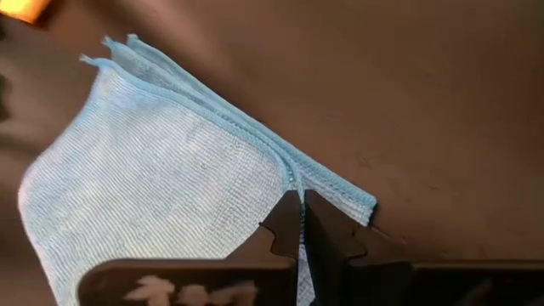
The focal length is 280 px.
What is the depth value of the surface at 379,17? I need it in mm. 147 mm.
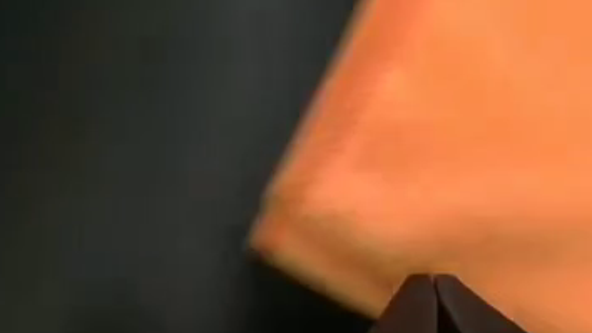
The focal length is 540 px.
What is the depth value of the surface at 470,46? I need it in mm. 126 mm.
